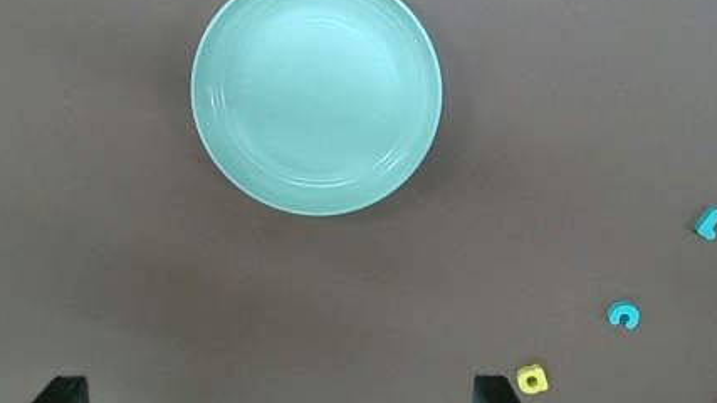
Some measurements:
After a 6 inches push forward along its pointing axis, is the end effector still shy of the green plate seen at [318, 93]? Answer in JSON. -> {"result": true}
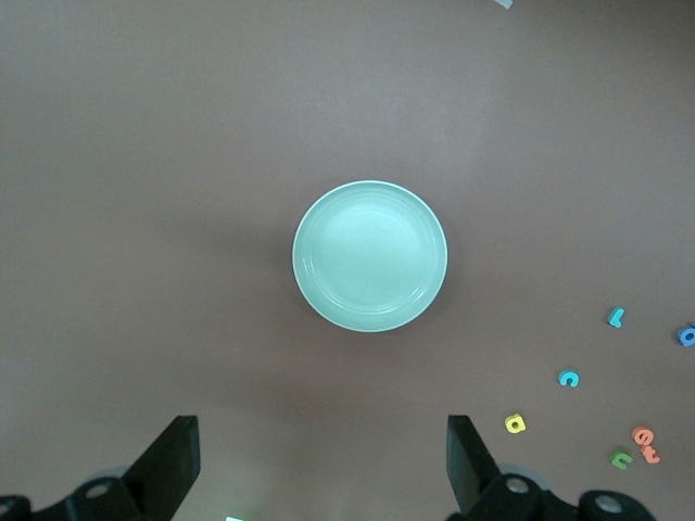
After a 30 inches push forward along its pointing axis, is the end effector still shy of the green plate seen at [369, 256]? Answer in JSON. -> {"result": false}
